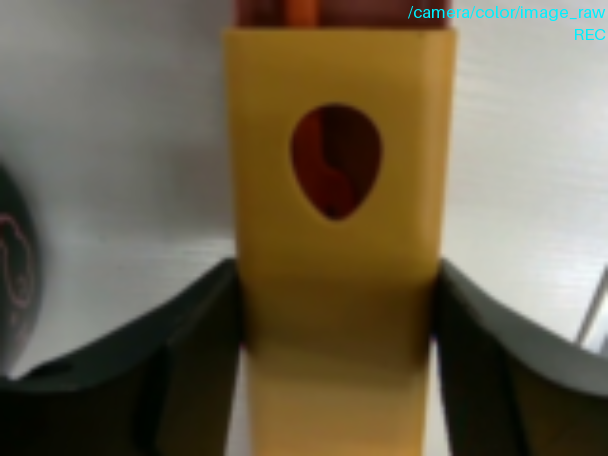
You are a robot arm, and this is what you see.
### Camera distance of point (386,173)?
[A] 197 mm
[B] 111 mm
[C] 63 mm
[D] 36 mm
B

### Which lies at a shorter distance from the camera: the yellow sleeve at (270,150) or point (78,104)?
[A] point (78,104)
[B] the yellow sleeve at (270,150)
B

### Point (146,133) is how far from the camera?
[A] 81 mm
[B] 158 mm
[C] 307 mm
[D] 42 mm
B

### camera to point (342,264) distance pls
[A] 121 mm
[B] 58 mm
A

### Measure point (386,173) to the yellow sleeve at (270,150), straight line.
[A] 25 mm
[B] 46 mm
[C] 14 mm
A

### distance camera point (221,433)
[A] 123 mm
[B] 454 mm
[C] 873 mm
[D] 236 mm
A

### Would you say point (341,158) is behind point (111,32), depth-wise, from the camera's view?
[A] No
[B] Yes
A

